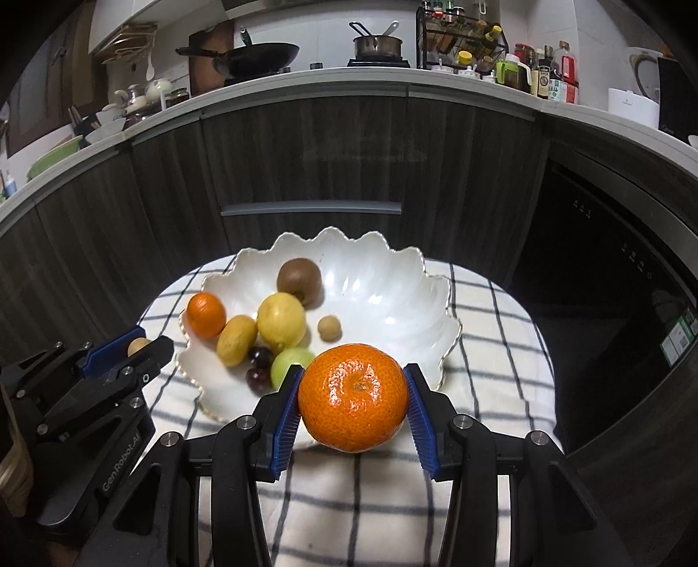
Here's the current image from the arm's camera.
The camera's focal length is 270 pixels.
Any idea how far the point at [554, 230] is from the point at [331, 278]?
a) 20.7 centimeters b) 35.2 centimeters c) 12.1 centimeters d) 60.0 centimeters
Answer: d
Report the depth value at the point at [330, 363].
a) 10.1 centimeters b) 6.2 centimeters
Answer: a
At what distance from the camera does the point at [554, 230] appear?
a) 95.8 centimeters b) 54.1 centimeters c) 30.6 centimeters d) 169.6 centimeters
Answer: b
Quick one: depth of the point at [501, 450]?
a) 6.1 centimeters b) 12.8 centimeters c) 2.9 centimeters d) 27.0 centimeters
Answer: a
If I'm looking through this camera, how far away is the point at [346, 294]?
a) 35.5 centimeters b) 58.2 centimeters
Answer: a
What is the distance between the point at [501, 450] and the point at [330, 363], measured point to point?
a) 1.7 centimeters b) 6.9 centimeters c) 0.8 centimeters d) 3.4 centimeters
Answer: b
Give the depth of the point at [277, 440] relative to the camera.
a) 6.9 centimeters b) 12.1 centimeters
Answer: a
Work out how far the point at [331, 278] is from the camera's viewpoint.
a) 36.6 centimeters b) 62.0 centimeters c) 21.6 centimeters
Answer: a
